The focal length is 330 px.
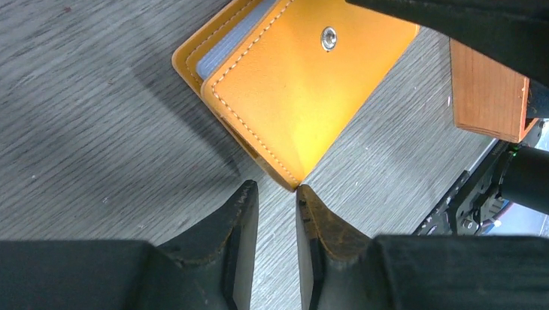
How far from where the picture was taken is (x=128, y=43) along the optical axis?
0.107 meters

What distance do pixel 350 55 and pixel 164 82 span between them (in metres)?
0.073

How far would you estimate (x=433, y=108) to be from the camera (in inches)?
9.43

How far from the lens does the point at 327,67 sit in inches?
4.96

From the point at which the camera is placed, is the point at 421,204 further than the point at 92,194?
Yes

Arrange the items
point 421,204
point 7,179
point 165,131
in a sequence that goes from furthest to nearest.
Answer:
point 421,204
point 165,131
point 7,179

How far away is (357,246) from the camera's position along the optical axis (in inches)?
2.87

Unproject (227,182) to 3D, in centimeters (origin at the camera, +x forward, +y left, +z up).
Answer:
(14.9, 2.1, -1.3)

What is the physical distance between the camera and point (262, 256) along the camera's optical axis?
179 mm

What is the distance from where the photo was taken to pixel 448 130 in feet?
0.875

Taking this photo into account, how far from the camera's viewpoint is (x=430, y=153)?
260 mm

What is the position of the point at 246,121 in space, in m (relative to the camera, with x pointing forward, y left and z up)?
(0.111, 0.010, 0.011)

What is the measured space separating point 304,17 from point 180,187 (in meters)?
0.082

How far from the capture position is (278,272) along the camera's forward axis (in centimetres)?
19.2

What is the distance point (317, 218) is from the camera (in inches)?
3.71

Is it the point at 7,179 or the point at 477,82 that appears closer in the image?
the point at 7,179

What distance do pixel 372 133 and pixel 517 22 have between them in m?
0.128

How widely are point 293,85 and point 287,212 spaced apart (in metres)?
0.083

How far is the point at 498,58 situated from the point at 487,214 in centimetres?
33.0

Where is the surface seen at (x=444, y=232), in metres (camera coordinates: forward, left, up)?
(0.330, -0.175, -0.080)

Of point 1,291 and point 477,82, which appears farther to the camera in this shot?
point 477,82

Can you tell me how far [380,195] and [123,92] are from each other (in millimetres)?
184

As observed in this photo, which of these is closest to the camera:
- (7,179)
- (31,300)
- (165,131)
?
(31,300)
